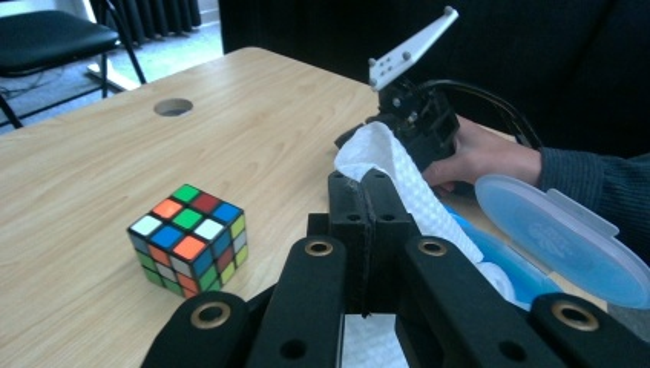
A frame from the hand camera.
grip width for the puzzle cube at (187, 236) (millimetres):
87
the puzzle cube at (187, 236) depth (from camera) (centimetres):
22
